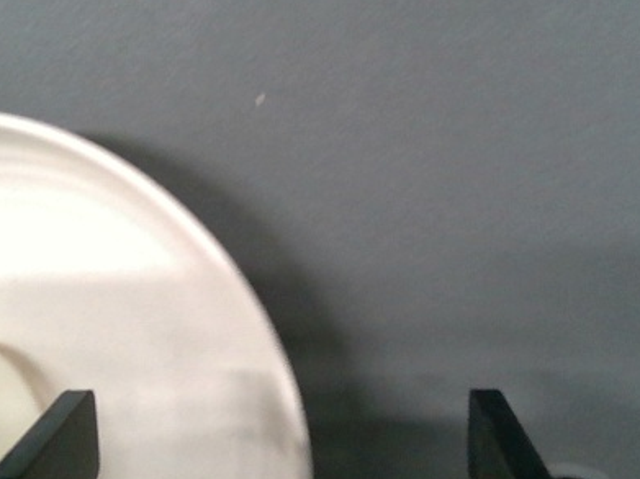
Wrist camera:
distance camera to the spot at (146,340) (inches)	7.8
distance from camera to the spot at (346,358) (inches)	7.8
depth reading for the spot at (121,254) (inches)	7.6
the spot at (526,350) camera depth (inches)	7.4
